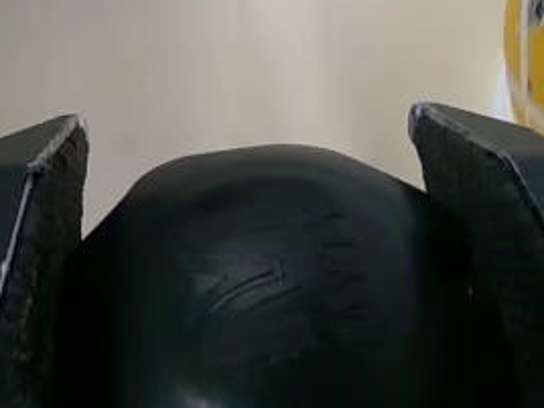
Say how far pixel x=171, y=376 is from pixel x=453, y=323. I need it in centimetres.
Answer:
2.8 centimeters
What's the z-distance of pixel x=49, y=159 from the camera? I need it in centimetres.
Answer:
8.0 centimeters
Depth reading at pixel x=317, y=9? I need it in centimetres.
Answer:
27.2 centimeters
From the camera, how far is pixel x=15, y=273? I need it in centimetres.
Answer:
6.6 centimeters
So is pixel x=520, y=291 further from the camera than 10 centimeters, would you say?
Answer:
No
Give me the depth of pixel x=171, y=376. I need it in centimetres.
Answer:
7.0 centimeters
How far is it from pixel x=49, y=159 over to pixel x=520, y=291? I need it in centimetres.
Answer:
4.6 centimeters
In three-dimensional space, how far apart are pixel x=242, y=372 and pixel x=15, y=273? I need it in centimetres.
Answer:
2.1 centimeters
